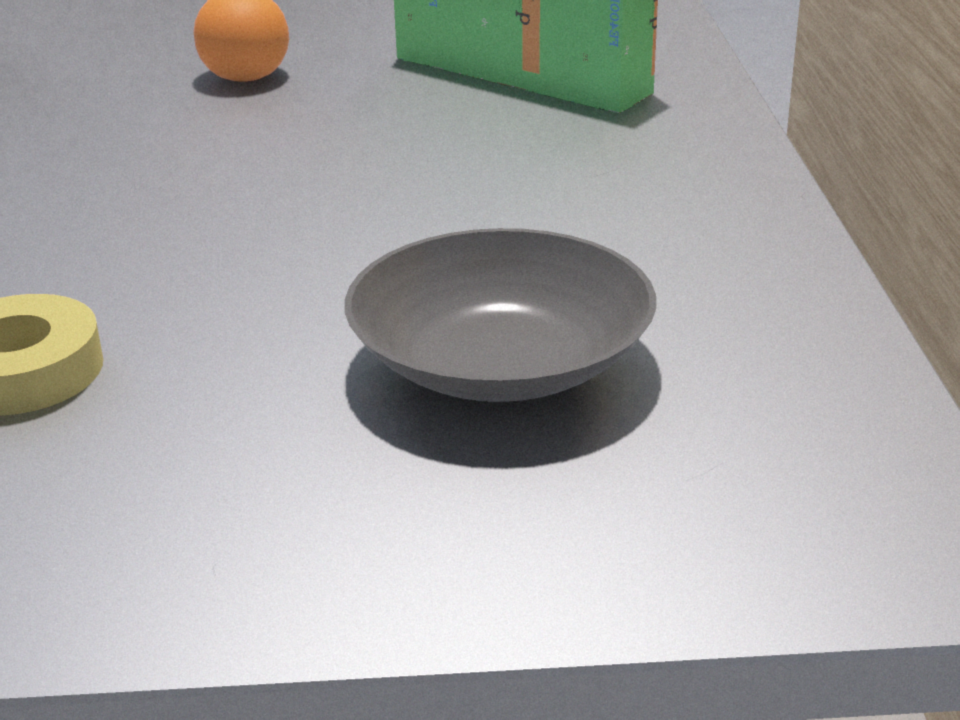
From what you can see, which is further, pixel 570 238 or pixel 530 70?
pixel 530 70

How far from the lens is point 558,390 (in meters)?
0.564

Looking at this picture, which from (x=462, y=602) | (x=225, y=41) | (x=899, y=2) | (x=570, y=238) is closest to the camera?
(x=462, y=602)

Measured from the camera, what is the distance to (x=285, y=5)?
1.053 meters

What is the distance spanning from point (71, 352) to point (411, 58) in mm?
420

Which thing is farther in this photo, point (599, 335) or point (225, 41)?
point (225, 41)

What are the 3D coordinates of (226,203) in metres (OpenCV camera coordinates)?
(-0.136, -0.084, 0.757)

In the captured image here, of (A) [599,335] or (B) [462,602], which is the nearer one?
(B) [462,602]

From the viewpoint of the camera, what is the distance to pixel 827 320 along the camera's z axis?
637mm

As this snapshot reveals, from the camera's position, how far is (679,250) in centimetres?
69.9

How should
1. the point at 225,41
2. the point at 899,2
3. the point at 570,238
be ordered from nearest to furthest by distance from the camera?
the point at 570,238, the point at 225,41, the point at 899,2

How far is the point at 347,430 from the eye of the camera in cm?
57.0

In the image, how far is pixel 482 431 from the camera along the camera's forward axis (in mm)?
567

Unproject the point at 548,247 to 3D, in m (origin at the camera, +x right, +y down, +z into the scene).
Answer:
(0.031, -0.052, 0.648)

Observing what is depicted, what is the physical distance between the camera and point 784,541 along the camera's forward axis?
0.504 metres

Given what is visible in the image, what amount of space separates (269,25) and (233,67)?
35 millimetres

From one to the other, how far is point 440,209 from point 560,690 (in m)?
0.348

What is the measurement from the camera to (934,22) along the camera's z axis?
4.217 feet

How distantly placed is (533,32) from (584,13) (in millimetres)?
42

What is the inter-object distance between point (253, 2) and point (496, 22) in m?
0.153

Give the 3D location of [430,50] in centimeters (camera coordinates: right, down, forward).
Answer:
(-3.2, -20.3, 92.5)

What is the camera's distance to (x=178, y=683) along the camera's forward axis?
450 mm

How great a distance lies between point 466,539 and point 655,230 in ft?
0.869
